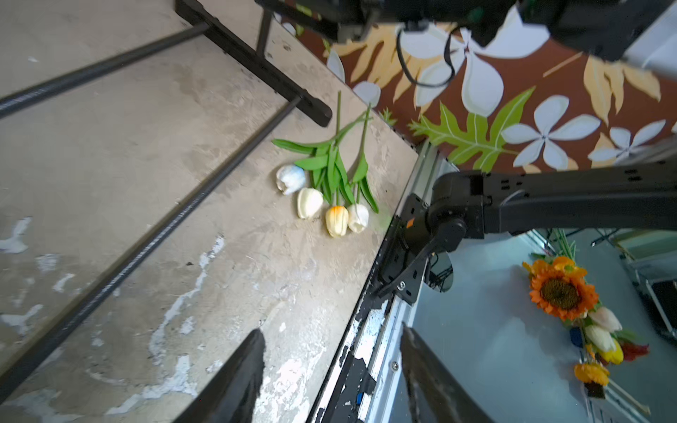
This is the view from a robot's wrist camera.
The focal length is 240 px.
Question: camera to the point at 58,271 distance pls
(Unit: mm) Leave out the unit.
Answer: 210

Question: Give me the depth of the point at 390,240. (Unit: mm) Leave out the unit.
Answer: 408

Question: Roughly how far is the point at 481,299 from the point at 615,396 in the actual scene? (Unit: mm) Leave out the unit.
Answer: 368

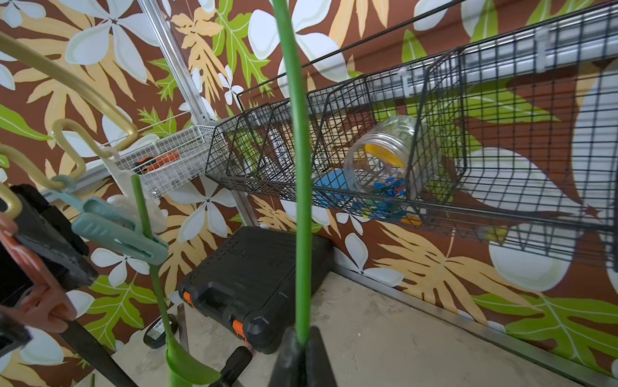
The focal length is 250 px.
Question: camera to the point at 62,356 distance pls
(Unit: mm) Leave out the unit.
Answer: 597

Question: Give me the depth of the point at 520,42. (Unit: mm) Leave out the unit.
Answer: 220

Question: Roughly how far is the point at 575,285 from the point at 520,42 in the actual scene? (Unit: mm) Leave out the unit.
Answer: 282

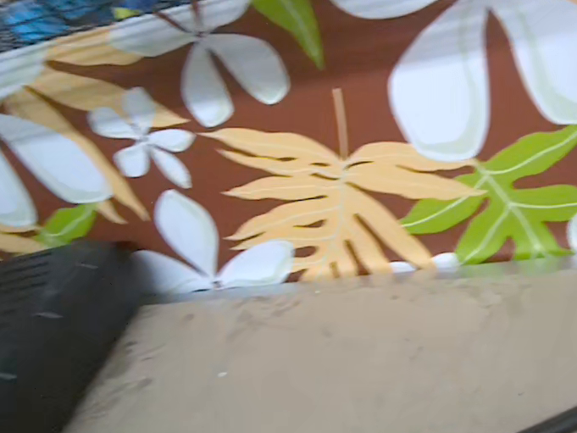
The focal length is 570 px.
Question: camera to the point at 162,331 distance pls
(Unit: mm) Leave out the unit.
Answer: 609

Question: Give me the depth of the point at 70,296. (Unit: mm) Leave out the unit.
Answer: 585

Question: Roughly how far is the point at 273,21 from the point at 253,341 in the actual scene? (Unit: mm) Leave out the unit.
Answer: 257

